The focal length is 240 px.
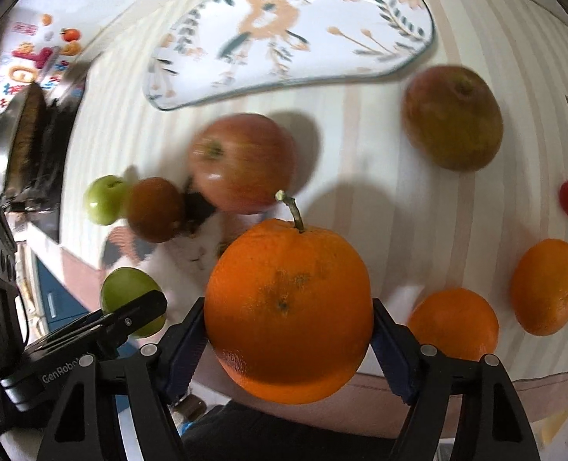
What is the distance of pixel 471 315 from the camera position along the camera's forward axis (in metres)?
0.088

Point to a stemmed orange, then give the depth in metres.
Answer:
[290,308], 0.072 metres

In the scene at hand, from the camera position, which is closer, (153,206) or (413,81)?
(413,81)

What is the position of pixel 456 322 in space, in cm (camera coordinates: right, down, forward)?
(8.7, 4.6, 9.2)

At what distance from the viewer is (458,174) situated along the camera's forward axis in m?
0.121

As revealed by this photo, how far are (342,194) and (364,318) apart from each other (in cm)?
9.0

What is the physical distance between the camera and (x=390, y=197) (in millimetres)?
138

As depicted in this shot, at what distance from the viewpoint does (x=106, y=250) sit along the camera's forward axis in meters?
0.252

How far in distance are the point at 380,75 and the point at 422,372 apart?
6.05 inches

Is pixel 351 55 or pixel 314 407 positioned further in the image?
pixel 314 407

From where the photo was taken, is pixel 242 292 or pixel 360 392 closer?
pixel 242 292

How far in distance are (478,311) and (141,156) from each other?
31.3cm

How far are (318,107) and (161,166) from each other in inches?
6.15

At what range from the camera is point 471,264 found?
0.388 ft

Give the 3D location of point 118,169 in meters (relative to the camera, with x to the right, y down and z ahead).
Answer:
(-0.206, -0.078, 0.240)

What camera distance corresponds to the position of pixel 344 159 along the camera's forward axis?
14.8 cm

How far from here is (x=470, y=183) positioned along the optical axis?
4.64 inches

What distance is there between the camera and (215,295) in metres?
0.083
